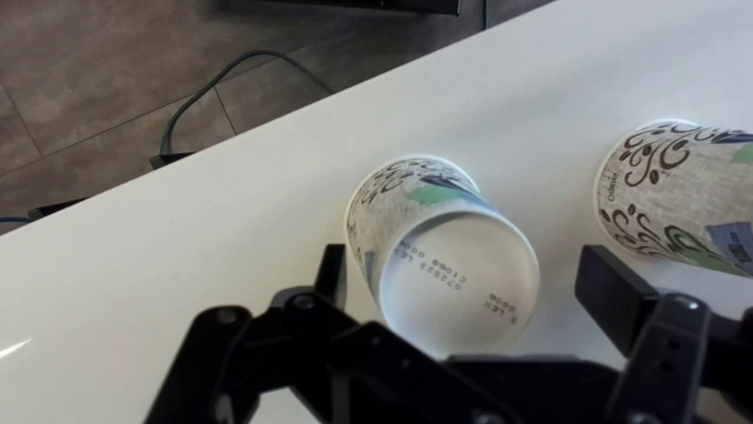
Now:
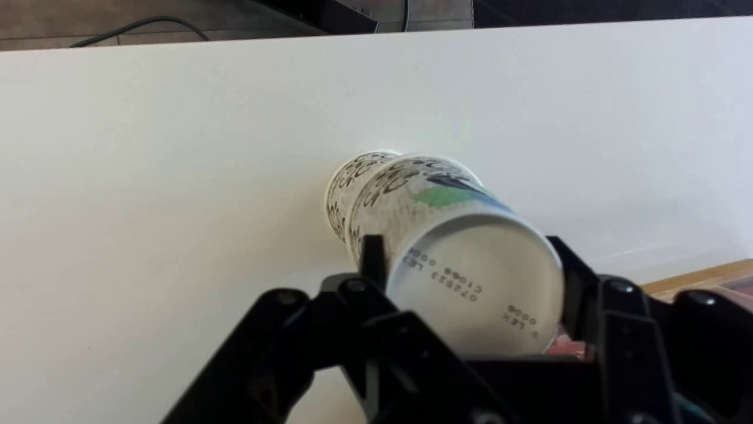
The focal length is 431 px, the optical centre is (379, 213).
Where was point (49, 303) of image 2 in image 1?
hidden
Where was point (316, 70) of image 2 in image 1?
[548, 49]
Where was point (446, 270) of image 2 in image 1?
moved
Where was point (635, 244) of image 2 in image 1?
out of view
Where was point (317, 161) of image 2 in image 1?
[571, 159]
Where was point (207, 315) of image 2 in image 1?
hidden
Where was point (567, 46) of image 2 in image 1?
out of view
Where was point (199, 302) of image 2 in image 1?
hidden
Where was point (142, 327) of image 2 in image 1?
hidden
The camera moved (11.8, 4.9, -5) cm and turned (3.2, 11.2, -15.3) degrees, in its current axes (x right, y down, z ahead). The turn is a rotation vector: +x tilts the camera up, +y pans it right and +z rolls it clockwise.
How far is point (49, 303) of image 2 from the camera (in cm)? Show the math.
In image 1: hidden, so can't triangulate
Estimated depth ≈ 31.8 cm
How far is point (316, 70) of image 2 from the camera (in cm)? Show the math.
In image 1: (548, 49)
Lens distortion: small
With the camera's turn undone = (548, 49) rotated by (-3.2, -11.2, 15.3) degrees = (486, 120)
Parallax in x = 486 - 316 = 170 px
Pixels from centre = 486 - 379 = 107 px
Depth = (focal length * move right - pixels from centre * move ahead) / parallax = (431 * 11.8 - 107 * (-5)) / 170 = (5085.8 - (-535)) / 170 = 5620.8 / 170 = 33.1 cm
